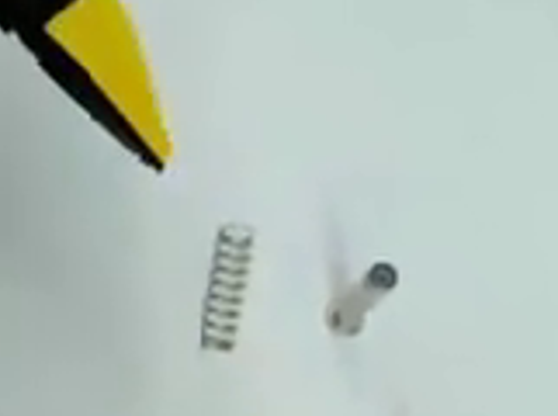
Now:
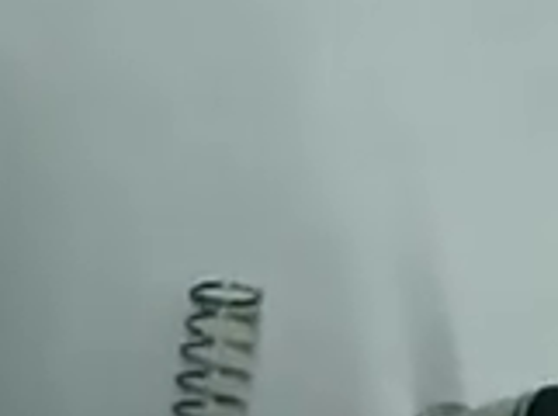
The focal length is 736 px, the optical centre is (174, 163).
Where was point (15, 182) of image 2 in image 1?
[122, 175]
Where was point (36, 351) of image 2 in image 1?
[134, 263]
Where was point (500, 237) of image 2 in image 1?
[380, 221]
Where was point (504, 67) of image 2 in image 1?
[392, 131]
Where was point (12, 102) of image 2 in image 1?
hidden
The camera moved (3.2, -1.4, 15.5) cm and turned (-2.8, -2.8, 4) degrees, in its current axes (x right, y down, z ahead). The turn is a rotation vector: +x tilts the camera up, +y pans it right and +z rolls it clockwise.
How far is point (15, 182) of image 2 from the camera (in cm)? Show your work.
In image 1: (122, 175)
Lens distortion: small
Corrected for the turn = (122, 175) rotated by (2.8, 2.8, -4) degrees = (158, 141)
Disparity in x = 158 - 15 = 143 px
Pixels from centre = 158 - 174 = -16 px
Depth = (focal length * move right - pixels from centre * move ahead) / disparity = (736 * 3.2 - (-16) * 15.5) / 143 = (2355.2 - (-248)) / 143 = 2603.2 / 143 = 18.2 cm
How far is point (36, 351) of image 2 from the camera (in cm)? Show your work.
In image 1: (134, 263)
Lens distortion: too large to triangulate
Estimated depth ~ 15.9 cm
